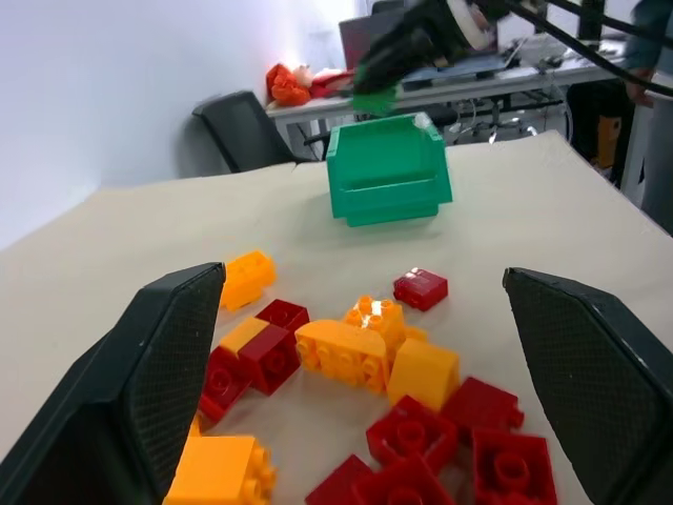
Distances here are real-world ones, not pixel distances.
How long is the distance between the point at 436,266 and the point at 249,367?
0.183 m

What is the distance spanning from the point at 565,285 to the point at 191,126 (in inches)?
39.21

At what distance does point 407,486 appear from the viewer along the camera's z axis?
6.68 inches

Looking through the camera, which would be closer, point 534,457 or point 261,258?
point 534,457

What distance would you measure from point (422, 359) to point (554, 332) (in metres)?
0.149

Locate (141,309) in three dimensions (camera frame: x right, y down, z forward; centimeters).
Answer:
(-3.3, 1.0, 7.0)

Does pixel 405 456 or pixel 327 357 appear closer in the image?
pixel 405 456

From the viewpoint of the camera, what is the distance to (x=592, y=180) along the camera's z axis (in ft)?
1.474

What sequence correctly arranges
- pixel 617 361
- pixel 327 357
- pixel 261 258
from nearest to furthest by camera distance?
pixel 617 361 < pixel 327 357 < pixel 261 258

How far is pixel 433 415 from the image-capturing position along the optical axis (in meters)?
0.201

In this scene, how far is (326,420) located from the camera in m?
0.238

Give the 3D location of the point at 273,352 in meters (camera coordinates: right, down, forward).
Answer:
(-0.039, 0.061, 0.256)

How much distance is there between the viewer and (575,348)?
74mm

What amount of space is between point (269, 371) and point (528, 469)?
15.0cm

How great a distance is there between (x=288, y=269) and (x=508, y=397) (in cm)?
23.2

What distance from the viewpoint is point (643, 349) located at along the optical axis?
6.3 centimetres

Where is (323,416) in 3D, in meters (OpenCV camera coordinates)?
(-0.008, 0.095, 0.241)

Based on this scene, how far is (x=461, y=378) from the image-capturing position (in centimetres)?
23.9

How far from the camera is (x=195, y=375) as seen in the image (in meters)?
0.080

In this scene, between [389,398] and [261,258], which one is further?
[261,258]

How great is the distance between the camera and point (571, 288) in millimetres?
80

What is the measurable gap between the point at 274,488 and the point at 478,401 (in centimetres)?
11.1

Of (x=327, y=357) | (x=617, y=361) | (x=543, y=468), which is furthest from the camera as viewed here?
(x=327, y=357)
